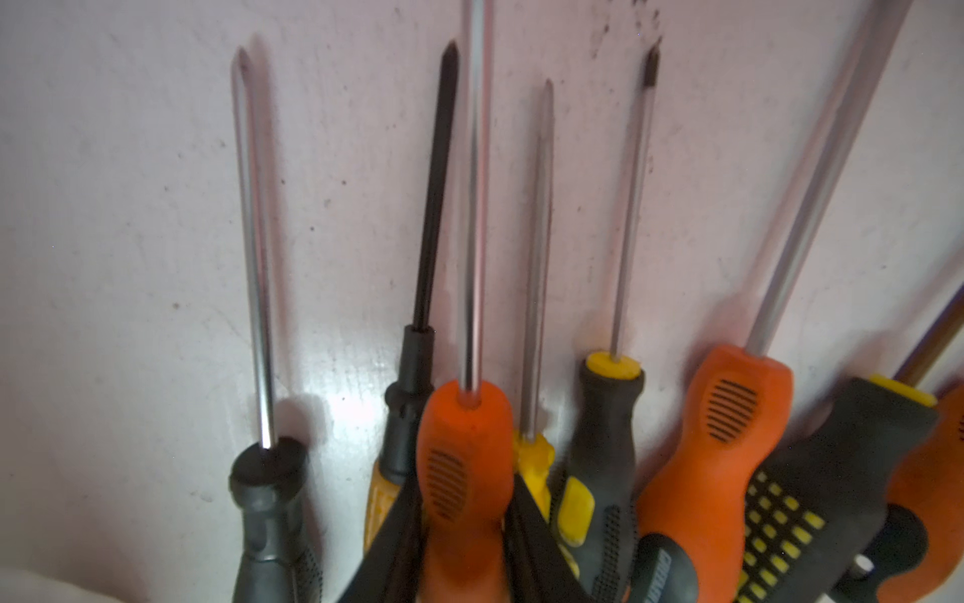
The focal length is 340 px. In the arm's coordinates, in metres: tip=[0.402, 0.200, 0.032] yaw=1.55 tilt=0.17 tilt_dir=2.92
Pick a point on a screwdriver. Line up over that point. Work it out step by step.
Screwdriver: pixel (279, 574)
Where the gripper would land: (471, 444)
Gap right in the picture: about -0.059 m
Gap up in the picture: about -0.029 m
Picture right, in the arm's axes = (cos(yaw), sin(yaw)) = (cos(1.55), sin(1.55)) = (0.021, 1.000)
Picture up, in the arm's axes = (-sin(yaw), cos(yaw)) = (-1.000, 0.021)
Move = gap right * picture right + gap up * picture up = -0.059 * (0.021, 1.000) + (-0.029) * (-1.000, 0.021) = (0.028, -0.060) m
Goal = tip + move = (0.402, 0.200) + (0.028, -0.060) = (0.430, 0.140) m
Length of the move = sqrt(0.028^2 + (-0.060)^2) = 0.066 m
Lined up to begin with (within 0.02 m)? 0.066 >= 0.02, so no
